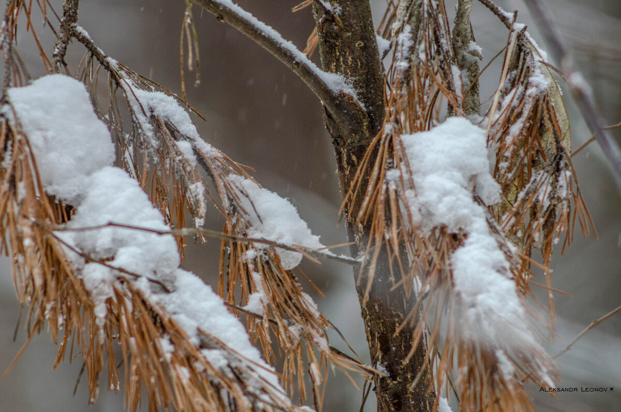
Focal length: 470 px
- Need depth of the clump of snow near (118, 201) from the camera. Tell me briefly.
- About 15.4 inches.
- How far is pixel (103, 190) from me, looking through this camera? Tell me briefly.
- 15.5 inches from the camera.
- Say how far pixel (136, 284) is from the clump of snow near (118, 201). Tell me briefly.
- 2.8 inches
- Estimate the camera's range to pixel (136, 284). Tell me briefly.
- About 14.8 inches.
